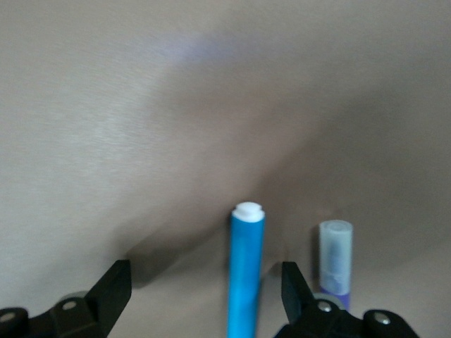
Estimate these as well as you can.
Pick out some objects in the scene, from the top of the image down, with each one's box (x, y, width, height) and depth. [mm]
1. blue marker: [227, 202, 38, 136]; 131 mm
2. blue marker: [319, 220, 34, 91]; 136 mm

